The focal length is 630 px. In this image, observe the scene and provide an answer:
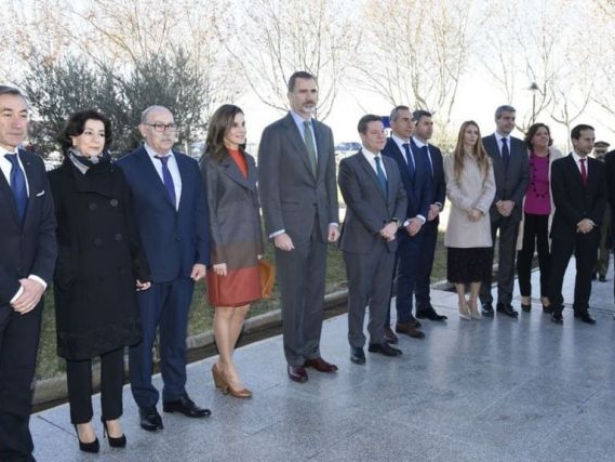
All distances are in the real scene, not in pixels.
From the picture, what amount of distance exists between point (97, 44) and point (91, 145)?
56.0 feet

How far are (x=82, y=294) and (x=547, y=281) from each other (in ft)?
15.9

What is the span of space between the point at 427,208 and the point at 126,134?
9708 mm

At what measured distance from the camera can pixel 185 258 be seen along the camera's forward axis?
376 cm

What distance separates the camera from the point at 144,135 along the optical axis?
12.2 ft

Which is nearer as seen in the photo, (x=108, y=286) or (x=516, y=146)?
(x=108, y=286)

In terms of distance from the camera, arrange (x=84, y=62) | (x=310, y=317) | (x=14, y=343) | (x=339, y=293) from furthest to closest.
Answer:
(x=84, y=62) → (x=339, y=293) → (x=310, y=317) → (x=14, y=343)

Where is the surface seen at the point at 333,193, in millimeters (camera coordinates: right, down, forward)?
(193, -279, 4617)

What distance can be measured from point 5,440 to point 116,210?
1230mm

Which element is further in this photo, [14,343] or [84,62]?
[84,62]

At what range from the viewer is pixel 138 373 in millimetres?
3670

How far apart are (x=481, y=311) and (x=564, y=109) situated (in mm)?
27107

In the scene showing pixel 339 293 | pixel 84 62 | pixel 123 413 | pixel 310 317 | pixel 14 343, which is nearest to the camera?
pixel 14 343

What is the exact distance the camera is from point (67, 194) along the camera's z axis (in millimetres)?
3165

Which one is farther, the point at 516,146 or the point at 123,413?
the point at 516,146

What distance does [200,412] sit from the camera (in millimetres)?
3836

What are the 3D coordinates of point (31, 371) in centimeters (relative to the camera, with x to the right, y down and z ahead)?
(-134, 68, 310)

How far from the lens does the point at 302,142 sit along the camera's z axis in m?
4.40

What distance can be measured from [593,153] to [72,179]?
836 cm

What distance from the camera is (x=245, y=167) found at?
161 inches

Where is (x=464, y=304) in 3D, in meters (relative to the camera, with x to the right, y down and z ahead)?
(1.57, 0.74, 6.20)

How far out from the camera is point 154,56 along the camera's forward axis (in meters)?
15.0

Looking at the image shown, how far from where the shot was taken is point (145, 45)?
17.2 meters
